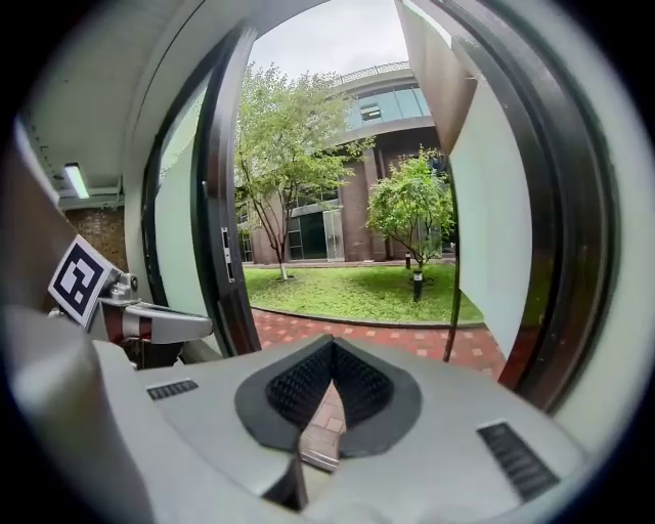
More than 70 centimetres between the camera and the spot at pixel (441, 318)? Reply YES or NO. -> YES
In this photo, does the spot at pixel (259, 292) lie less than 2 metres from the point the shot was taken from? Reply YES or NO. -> NO
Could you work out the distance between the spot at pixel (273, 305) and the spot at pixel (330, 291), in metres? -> 1.227 metres
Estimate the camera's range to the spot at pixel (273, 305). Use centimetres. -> 281.3 centimetres
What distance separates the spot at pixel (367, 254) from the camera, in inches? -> 259.6 inches
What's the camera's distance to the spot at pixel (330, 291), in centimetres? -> 333.8 centimetres
